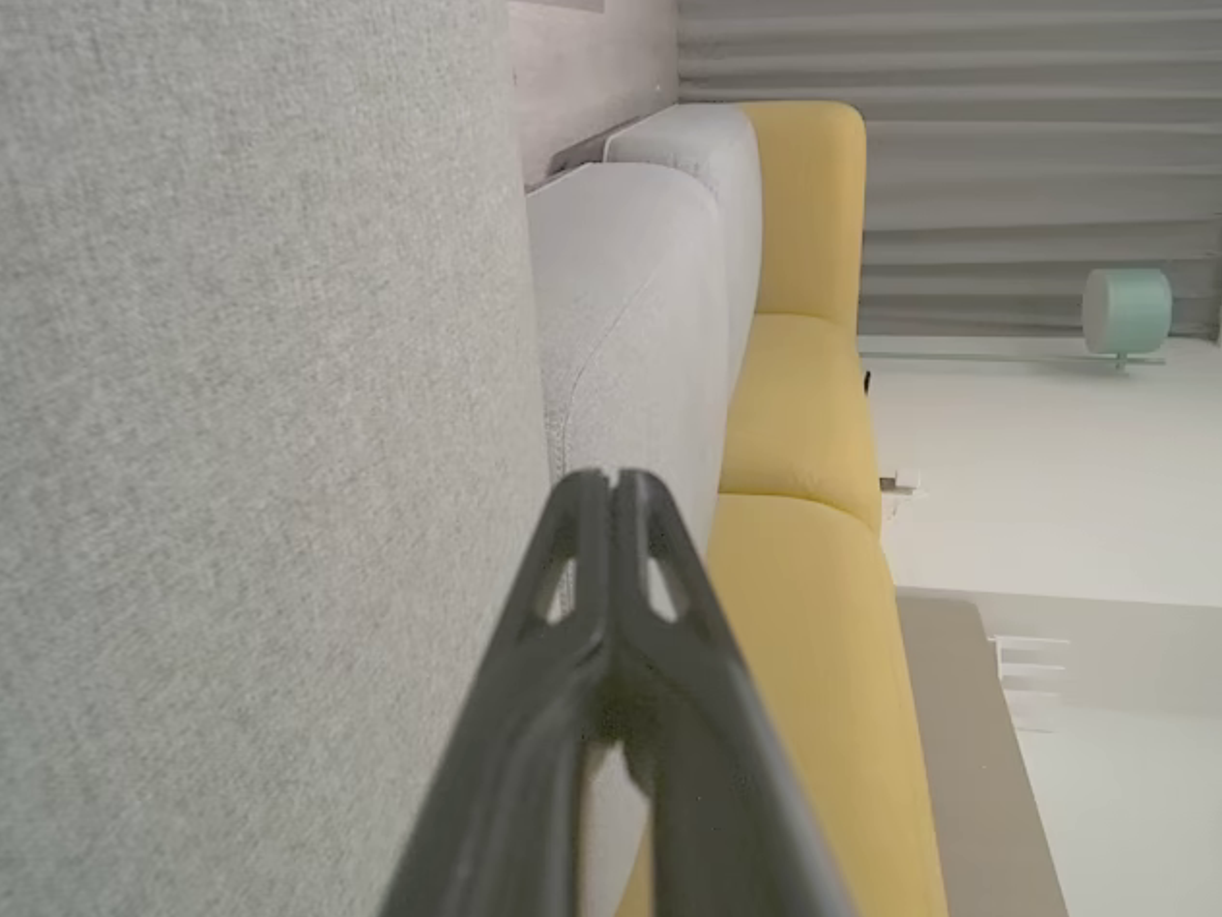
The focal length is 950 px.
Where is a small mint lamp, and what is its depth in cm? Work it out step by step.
Pixel: (1126, 314)
Opposite edges: (1127, 269), (1127, 366)
Apparent size = 366 - 269 = 97 px
Actual size ≈ 32.2 cm
Distance = focal length × actual size / apparent size = 950 × 32.2 / 97 = 315.4 cm
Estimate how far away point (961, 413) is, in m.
2.98
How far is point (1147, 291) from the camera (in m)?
3.07
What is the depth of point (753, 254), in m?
2.28
